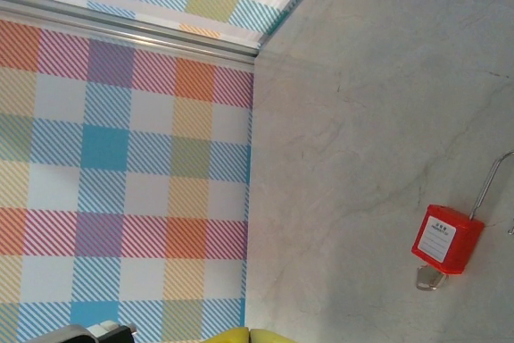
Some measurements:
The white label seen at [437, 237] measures 0.9 inches across.
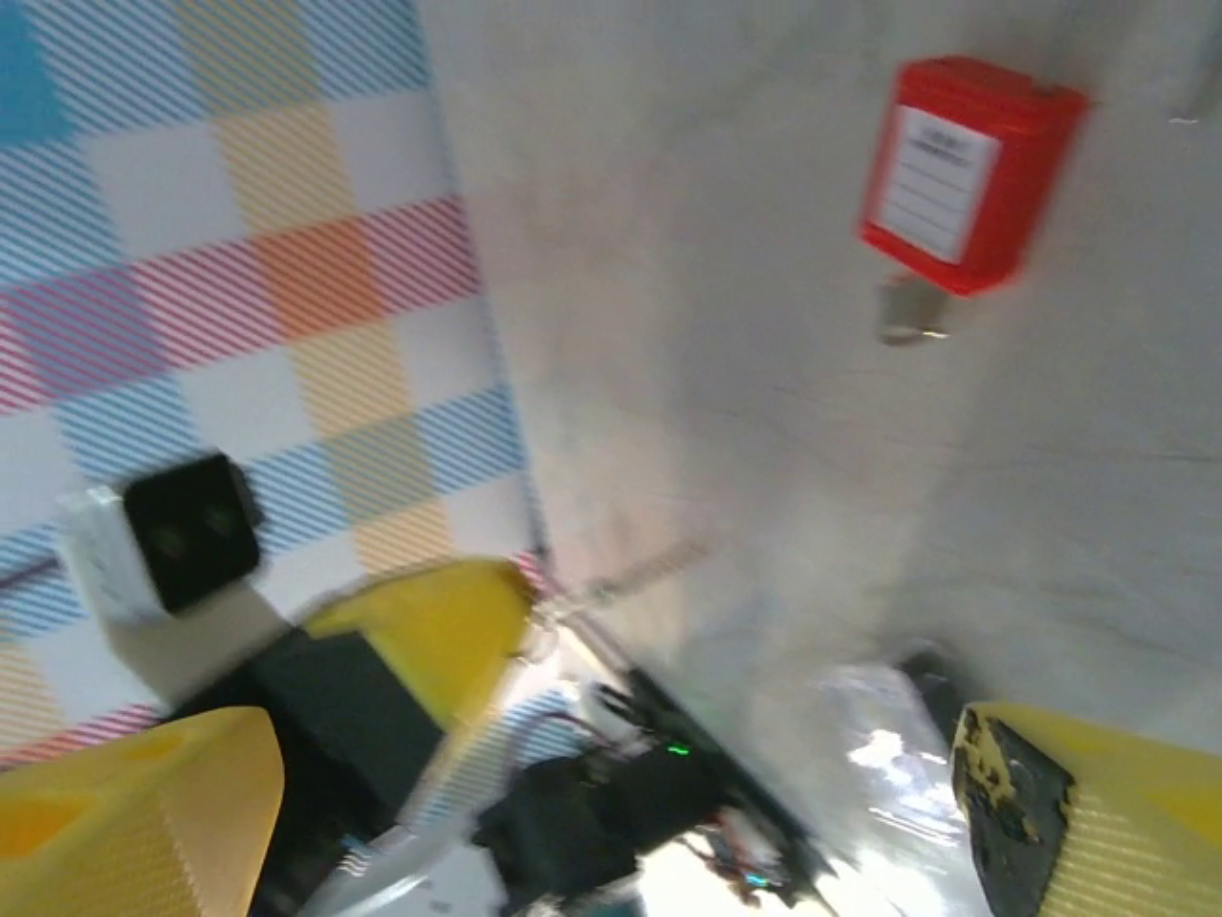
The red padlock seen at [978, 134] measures 1.6 inches across.
